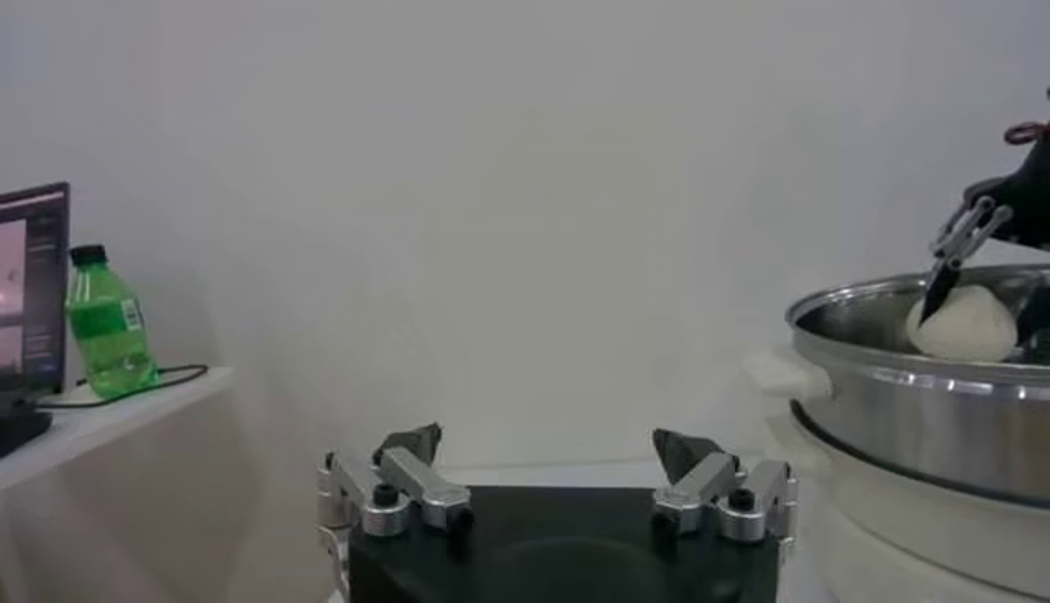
What is the real-world size of the green bottle at its longest? Answer in a sentence. From one end to the other, the green bottle is roughly 17.4 cm.
At what distance from the camera does the green bottle appear? Answer in a sentence. Looking through the camera, the green bottle is about 59.5 cm away.
